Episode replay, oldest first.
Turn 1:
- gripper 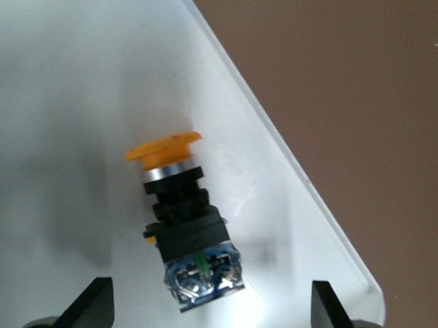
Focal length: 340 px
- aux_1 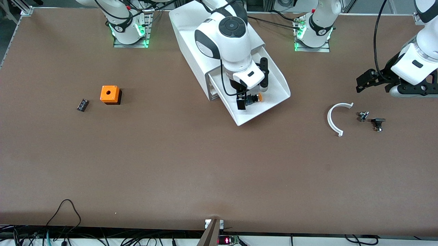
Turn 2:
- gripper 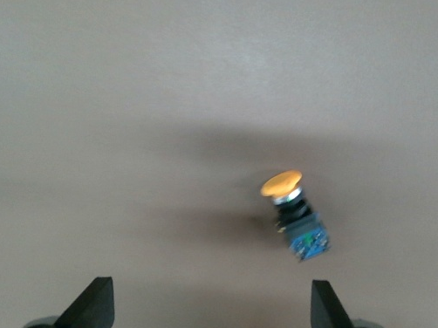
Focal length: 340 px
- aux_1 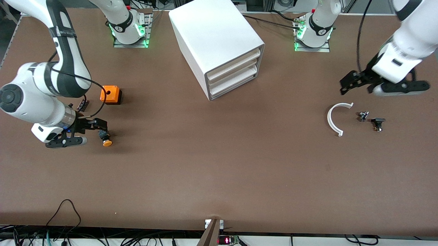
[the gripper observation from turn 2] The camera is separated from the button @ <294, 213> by three hundred six millimetres.
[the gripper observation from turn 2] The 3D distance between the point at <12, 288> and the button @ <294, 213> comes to three hundred twenty-three millimetres.
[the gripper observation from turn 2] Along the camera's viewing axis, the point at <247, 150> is three hundred twenty-eight millimetres out.
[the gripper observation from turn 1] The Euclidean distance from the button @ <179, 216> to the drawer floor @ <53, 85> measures one hundred millimetres.
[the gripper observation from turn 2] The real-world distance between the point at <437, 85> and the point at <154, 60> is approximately two hundred sixty-three millimetres.
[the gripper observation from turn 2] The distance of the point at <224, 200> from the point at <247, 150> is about fifty-six millimetres.
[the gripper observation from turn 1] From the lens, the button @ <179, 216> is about one hundred sixty-six millimetres away.
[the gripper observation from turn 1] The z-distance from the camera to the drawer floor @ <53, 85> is one hundred eighty-six millimetres.
